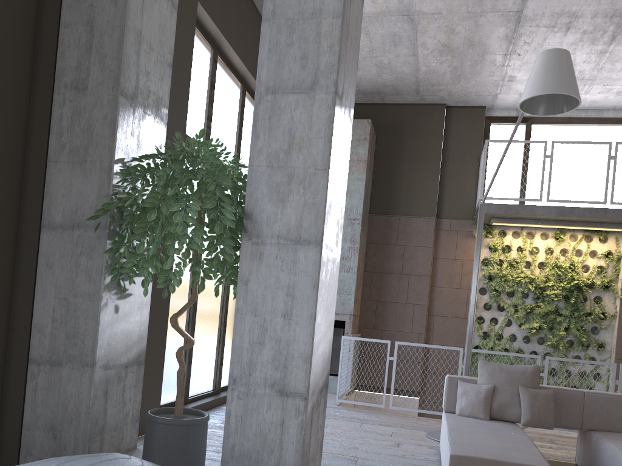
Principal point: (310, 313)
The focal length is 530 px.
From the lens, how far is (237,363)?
8.50ft

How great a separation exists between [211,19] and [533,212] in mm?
5353

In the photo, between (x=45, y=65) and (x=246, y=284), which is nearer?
(x=246, y=284)

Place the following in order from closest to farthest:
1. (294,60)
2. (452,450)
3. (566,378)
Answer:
(294,60), (452,450), (566,378)

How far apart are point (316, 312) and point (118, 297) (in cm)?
115

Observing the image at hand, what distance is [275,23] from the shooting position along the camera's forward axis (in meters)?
2.59

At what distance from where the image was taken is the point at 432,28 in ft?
22.8

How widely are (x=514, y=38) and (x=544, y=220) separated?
275 centimetres

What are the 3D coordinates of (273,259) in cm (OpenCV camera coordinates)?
(-18, -26, 256)

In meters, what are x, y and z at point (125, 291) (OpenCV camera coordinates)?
(-1.03, -0.12, 2.95)

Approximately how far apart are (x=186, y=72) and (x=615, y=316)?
7489 mm

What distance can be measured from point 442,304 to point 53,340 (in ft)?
24.3

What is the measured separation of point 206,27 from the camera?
5779mm

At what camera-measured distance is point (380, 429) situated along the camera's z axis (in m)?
6.23

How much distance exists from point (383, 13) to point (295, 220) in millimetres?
5407

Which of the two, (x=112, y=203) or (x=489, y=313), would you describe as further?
(x=489, y=313)

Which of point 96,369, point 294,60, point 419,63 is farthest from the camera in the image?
point 419,63

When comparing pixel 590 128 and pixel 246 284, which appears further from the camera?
pixel 590 128

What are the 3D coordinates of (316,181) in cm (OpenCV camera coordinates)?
(2, -62, 252)

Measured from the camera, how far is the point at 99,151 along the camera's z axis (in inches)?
110

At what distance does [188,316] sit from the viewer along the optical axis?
240 inches

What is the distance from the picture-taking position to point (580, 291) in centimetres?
883

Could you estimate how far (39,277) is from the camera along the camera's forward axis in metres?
2.85
